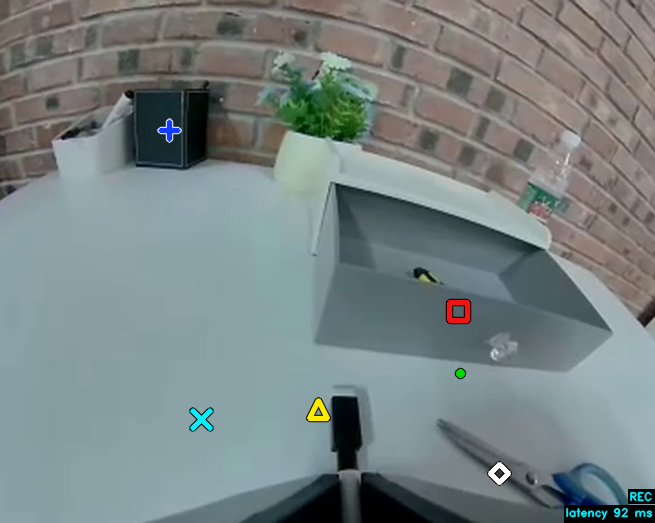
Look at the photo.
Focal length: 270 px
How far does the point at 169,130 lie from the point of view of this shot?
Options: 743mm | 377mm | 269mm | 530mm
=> 377mm
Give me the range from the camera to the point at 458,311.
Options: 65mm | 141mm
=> 141mm
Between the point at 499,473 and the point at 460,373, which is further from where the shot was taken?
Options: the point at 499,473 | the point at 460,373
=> the point at 460,373
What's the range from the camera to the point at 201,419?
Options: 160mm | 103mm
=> 103mm
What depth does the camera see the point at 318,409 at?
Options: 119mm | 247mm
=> 119mm
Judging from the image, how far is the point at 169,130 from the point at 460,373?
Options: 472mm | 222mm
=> 472mm
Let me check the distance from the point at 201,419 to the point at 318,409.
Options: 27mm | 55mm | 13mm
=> 55mm
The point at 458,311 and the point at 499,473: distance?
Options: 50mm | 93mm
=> 93mm
